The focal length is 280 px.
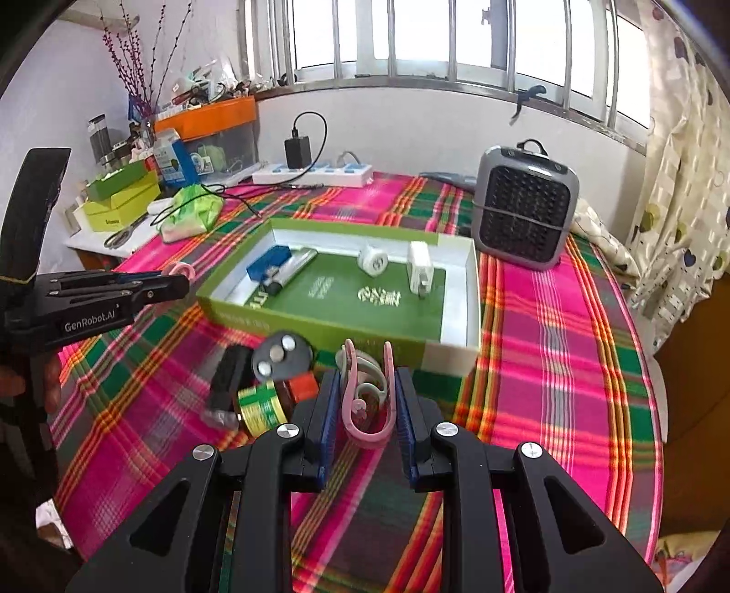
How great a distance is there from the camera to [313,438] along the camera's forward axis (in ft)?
0.248

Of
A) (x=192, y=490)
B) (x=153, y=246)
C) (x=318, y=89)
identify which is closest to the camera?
(x=192, y=490)

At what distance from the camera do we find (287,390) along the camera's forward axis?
16.5 centimetres

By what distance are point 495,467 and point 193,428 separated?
200mm

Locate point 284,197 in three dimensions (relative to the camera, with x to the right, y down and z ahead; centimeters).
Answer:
(-14.3, -19.6, 46.5)

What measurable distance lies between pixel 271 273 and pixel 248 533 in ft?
0.843

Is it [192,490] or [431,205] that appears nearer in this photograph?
[192,490]

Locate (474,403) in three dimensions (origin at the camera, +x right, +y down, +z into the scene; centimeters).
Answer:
(7.9, 7.0, 18.1)

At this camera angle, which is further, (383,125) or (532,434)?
(383,125)

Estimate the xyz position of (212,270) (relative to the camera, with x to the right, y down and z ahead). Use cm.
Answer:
(-18.6, -4.4, 31.0)

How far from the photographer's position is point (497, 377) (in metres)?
0.194

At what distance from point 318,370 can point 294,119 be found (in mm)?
704

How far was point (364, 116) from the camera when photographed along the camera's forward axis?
22.68 inches

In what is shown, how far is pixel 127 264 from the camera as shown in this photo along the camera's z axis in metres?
0.345

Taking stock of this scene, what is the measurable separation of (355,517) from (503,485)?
108mm

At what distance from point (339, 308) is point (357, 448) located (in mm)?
127

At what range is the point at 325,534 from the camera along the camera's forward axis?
121 millimetres

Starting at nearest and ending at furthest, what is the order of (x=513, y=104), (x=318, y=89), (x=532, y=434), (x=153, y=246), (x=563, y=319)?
(x=532, y=434) < (x=563, y=319) < (x=153, y=246) < (x=513, y=104) < (x=318, y=89)

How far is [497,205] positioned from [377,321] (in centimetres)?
18.2

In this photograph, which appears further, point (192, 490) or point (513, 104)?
point (513, 104)

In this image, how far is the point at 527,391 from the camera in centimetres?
18.3

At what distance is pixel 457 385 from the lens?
19.3 cm

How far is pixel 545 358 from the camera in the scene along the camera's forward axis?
0.665 feet
